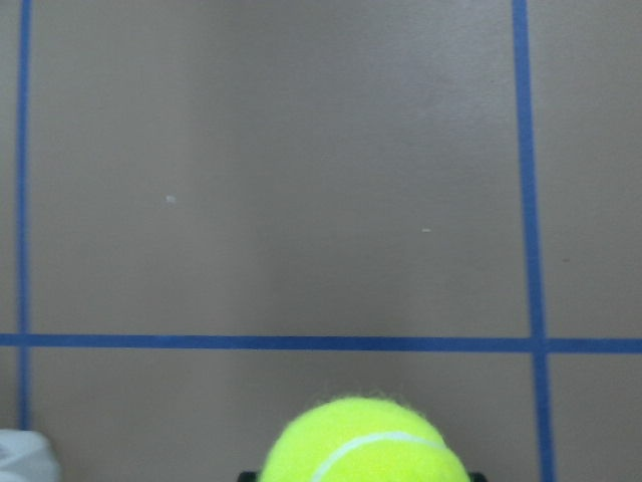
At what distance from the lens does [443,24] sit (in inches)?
13.17

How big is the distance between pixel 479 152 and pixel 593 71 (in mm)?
93

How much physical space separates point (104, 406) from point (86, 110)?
236mm

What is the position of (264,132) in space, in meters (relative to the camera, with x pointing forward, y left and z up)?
(0.351, 0.043, 0.081)

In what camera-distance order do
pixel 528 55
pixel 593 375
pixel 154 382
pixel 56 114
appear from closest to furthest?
pixel 593 375
pixel 528 55
pixel 154 382
pixel 56 114

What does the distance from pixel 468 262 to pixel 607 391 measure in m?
0.120

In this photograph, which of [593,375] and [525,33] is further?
[525,33]

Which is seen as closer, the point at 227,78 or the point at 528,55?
the point at 528,55

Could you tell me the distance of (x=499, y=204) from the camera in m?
0.319

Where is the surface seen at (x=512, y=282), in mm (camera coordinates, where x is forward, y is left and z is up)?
(314, -129, -29)

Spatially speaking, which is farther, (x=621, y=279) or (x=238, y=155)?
(x=238, y=155)

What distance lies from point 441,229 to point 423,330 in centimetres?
7.2

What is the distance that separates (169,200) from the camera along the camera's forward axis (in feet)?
1.180

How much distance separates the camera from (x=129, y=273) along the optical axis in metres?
0.361

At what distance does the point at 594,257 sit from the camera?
30.7cm

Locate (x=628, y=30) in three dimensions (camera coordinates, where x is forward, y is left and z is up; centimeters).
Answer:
(31.3, -20.9, 14.2)

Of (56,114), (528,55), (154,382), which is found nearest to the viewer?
(528,55)

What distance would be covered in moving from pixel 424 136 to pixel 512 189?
0.071 meters

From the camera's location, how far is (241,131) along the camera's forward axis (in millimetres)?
354

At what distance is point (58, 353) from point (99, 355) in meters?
0.036

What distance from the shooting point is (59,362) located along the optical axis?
365mm

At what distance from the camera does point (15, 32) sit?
1.294ft

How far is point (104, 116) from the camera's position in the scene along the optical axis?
374mm
